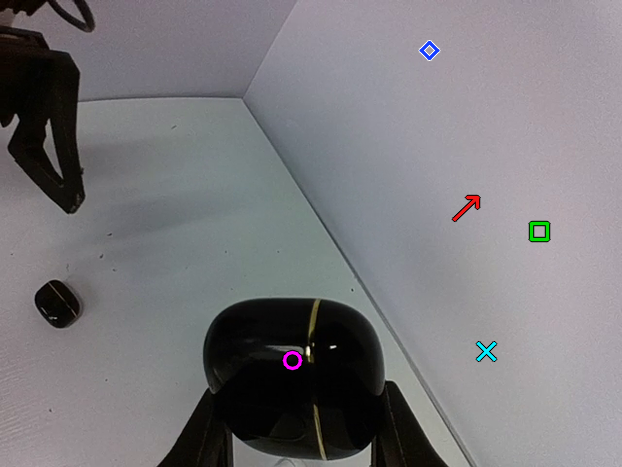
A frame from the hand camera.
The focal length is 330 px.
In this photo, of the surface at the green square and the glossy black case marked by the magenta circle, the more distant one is the surface at the green square.
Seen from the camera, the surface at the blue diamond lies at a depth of 415 mm.
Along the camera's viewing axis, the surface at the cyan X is 454 mm out.
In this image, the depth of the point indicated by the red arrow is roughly 422 mm.
